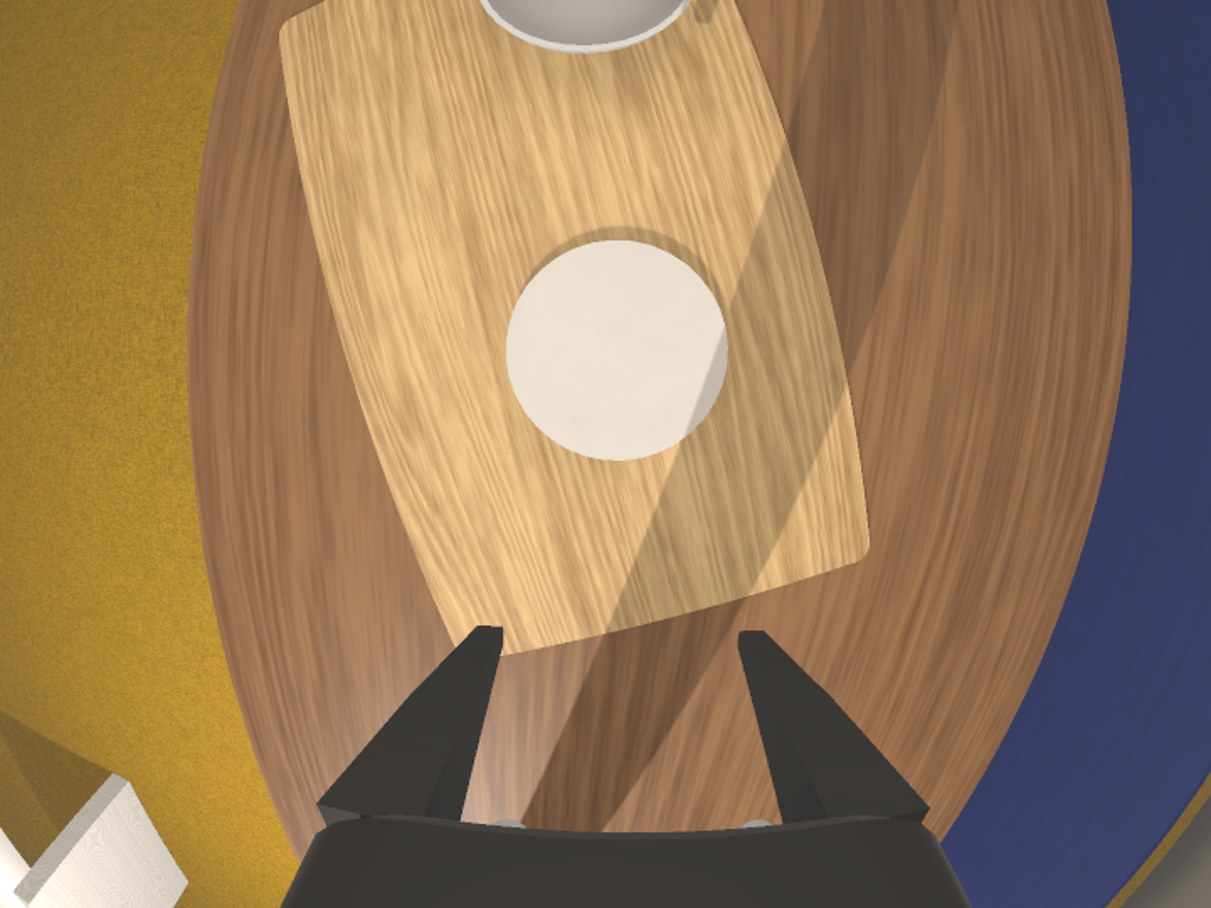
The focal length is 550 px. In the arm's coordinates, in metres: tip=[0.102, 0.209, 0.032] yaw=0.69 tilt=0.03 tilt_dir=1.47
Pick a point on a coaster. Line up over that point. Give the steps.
Coaster: at (616, 350)
Going straight down, the gripper lands at: (612, 498)
Offset right in the image ≈ 0.001 m
Offset up in the image ≈ 0.072 m
Image right, in the arm's axes = (cos(yaw), sin(yaw)) = (cos(0.69), sin(0.69)) = (0.771, 0.637)
Image up, in the arm's axes = (-sin(yaw), cos(yaw)) = (-0.637, 0.771)
Move = offset right · image right + offset up · image up = 0.001 · (0.771, 0.637) + 0.072 · (-0.637, 0.771) = (-0.045, 0.056) m
New position = tip + move = (0.102, 0.209) + (-0.045, 0.056) = (0.057, 0.265) m
Distance to move = √((-0.045)² + 0.056²) = 0.072 m
Lined up to begin with (within 0.02 m)? 0.072 ≥ 0.02, so no
